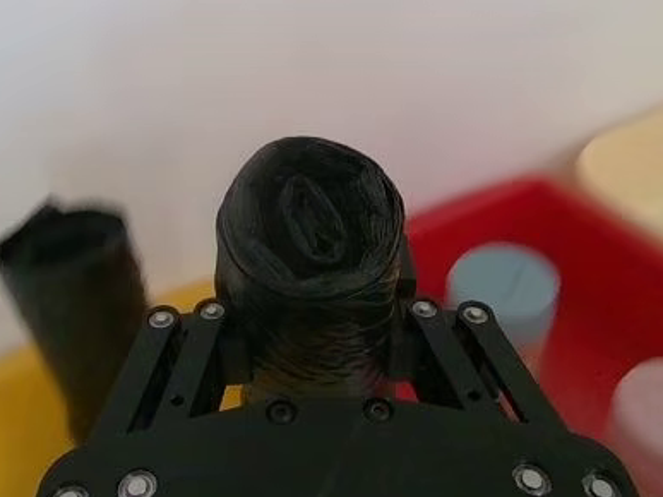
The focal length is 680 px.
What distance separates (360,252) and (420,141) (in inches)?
10.10

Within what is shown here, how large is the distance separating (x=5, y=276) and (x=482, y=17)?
27.1 cm

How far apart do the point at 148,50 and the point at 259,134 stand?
0.253 ft

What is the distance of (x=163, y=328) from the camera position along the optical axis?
15.5 cm

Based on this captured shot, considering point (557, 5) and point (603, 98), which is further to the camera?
point (603, 98)

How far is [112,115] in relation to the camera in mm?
302

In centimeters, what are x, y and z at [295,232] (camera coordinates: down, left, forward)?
(-0.4, 0.8, 15.0)

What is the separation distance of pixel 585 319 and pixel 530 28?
0.18 metres

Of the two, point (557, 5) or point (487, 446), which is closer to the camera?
point (487, 446)

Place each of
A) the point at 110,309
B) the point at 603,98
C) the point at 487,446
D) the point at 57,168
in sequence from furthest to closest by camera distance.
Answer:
the point at 603,98 > the point at 57,168 > the point at 110,309 > the point at 487,446

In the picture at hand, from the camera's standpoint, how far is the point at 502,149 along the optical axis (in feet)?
1.40

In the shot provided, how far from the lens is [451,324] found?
161 millimetres

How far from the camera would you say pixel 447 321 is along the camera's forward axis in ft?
0.53

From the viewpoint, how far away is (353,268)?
149 millimetres

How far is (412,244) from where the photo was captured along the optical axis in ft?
1.31

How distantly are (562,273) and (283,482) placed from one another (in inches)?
14.07

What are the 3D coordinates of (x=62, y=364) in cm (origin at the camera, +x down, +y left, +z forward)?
(4.6, 10.6, 26.5)

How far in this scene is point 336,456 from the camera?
4.40 inches

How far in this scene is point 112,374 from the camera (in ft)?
0.90

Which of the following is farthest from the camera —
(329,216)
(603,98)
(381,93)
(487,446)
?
(603,98)

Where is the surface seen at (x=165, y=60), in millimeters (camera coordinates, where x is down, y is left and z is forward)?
(-85, 75, 296)

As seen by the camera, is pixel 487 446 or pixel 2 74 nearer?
pixel 487 446

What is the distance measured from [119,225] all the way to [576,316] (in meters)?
0.30
